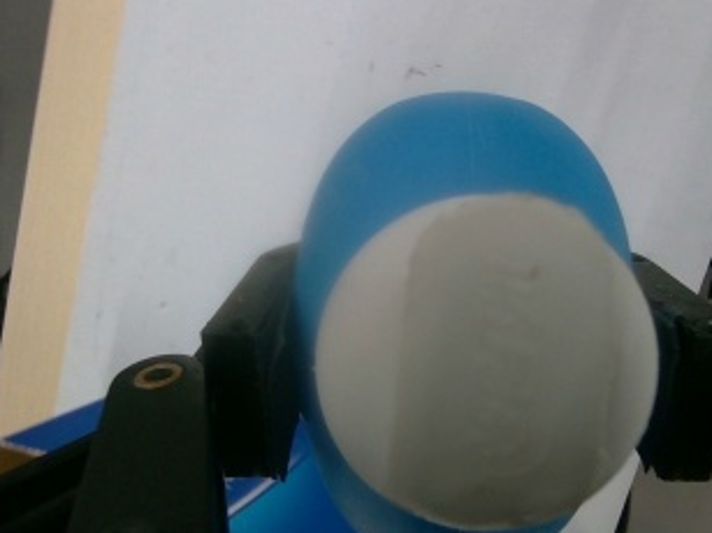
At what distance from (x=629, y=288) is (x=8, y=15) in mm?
1684

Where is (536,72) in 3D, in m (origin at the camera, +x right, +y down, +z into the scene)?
(0.132, -0.141, 0.355)

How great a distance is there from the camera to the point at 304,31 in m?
0.401

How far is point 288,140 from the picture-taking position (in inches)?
16.26

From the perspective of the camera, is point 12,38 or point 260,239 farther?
point 12,38

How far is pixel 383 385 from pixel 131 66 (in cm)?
46.8

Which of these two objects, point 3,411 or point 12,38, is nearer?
point 3,411

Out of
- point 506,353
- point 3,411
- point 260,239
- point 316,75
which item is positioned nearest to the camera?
point 506,353

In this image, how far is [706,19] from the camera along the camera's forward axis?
321 millimetres

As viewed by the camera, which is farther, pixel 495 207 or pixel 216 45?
pixel 216 45

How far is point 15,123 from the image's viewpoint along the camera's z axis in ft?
4.442

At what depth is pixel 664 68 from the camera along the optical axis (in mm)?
331

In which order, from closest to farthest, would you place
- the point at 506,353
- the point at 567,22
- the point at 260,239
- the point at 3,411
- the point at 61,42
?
the point at 506,353, the point at 567,22, the point at 260,239, the point at 61,42, the point at 3,411

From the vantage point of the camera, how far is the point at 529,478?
0.215ft

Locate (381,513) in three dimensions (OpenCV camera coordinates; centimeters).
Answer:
(0.4, 3.8, 7.7)

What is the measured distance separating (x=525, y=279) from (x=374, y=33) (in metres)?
0.370

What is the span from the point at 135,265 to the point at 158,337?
0.067m

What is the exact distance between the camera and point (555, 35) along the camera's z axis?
1.146ft

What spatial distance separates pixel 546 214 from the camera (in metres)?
0.065

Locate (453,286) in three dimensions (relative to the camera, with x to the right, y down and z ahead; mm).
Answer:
(13, 3, 64)

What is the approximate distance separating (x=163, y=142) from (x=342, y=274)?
422 millimetres

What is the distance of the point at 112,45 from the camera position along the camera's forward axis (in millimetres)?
471
